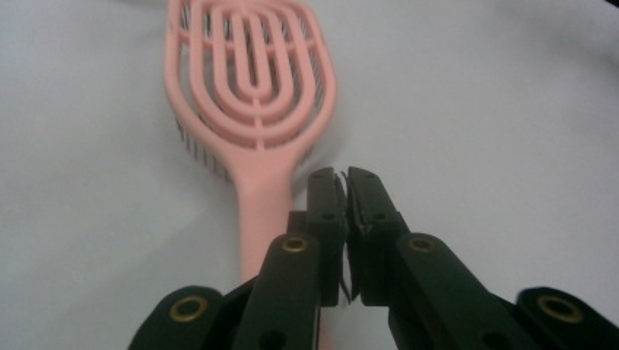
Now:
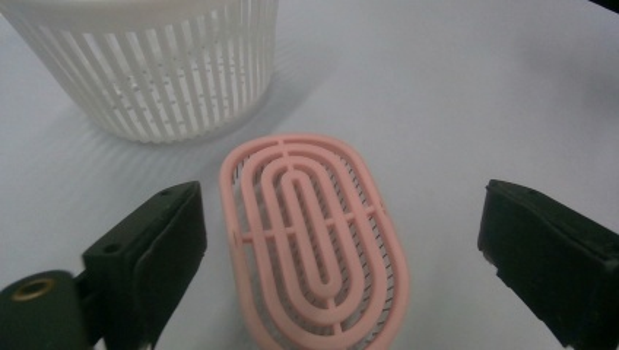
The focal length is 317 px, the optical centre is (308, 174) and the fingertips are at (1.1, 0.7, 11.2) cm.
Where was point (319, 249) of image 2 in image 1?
[254, 64]
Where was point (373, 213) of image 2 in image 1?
[313, 47]
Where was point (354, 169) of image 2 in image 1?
[304, 20]
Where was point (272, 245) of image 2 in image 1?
[208, 53]
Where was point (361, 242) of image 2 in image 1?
[297, 72]
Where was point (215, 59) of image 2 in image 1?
out of view
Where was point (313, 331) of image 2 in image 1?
[233, 117]
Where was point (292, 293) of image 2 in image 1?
[218, 84]
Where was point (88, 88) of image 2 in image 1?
out of view
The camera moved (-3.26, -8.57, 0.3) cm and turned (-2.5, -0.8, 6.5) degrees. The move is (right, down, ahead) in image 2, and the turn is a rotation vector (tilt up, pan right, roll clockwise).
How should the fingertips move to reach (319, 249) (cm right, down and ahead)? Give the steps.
In image 1: (254, 64)
Lens distortion: small
Corrected for the turn = (254, 64) rotated by (2.5, 0.8, -6.5) degrees = (245, 55)
Disparity in y = 55 - 249 = -194 px
Pixels from centre = 55 - 174 = -119 px
Depth = (focal length * move down - pixels from centre * move ahead) / disparity = (317 * (-8.57) - (-119) * 0.3) / (-194) = (-2716.69 - (-35.7)) / (-194) = -2680.99 / (-194) = 13.8 cm
Right of the camera = (x - centre x) * depth / focal length = (319 - 308) * 13.8 / 317 = 0.5 cm
Down from the camera = (y - centre y) * depth / focal length = (249 - 174) * 13.8 / 317 = 3.3 cm
Offset = (right, down, depth) - fingertips = (0.5, 3.3, 13.8) - (1.1, 0.7, 11.2) = (-0.6, 2.6, 2.6) cm
Is that point where the fingertips would close? no
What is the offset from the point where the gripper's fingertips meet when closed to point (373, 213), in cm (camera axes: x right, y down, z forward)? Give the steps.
In image 1: (313, 47)
Lens distortion: small
Corrected for the turn = (313, 47) rotated by (2.5, 0.8, -6.5) degrees = (302, 31)
Disparity in y = 31 - 213 = -182 px
Pixels from centre = 31 - 174 = -143 px
Depth = (focal length * move down - pixels from centre * move ahead) / disparity = (317 * (-8.57) - (-143) * 0.3) / (-182) = (-2716.69 - (-42.9)) / (-182) = -2673.79 / (-182) = 14.7 cm
Right of the camera = (x - centre x) * depth / focal length = (373 - 308) * 14.7 / 317 = 3.0 cm
Down from the camera = (y - centre y) * depth / focal length = (213 - 174) * 14.7 / 317 = 1.8 cm
Offset = (right, down, depth) - fingertips = (3.0, 1.8, 14.7) - (1.1, 0.7, 11.2) = (1.9, 1.1, 3.5) cm
Is that point where the fingertips would close? no
